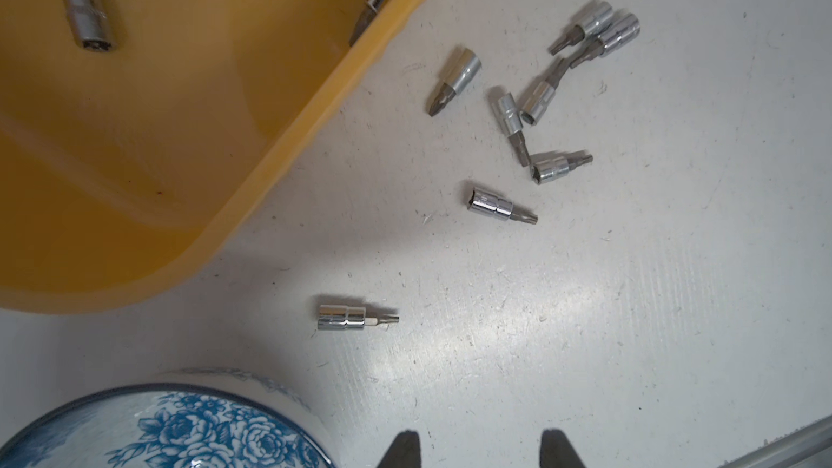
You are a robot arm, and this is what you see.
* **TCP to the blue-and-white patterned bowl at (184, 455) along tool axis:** 3.8 cm
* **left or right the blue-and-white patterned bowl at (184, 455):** left
